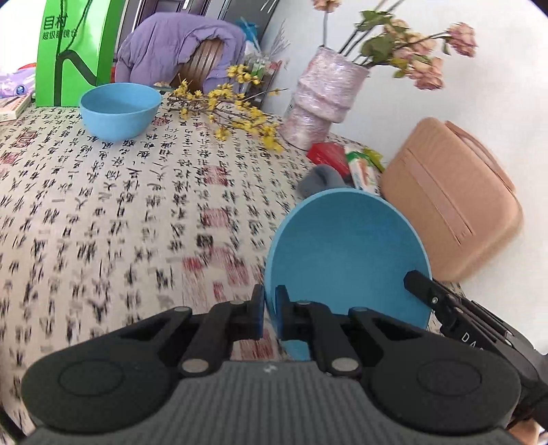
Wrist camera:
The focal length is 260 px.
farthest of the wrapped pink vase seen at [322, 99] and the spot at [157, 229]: the wrapped pink vase seen at [322, 99]
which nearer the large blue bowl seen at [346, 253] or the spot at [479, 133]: the large blue bowl seen at [346, 253]
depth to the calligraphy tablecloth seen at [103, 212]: 0.265 m
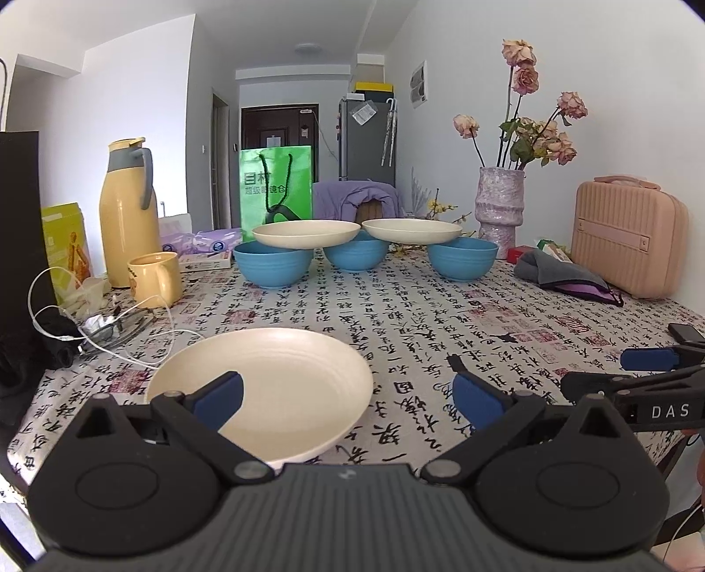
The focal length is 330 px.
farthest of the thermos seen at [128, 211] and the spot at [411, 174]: the spot at [411, 174]
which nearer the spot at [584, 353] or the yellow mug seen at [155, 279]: the spot at [584, 353]
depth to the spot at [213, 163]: 3.440 m
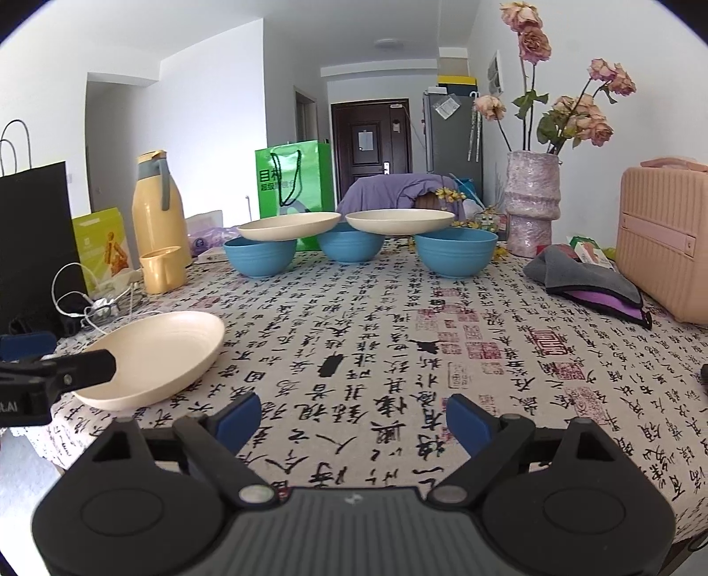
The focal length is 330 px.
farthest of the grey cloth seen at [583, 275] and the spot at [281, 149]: the spot at [281, 149]
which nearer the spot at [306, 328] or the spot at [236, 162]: the spot at [306, 328]
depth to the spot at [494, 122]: 2.106 m
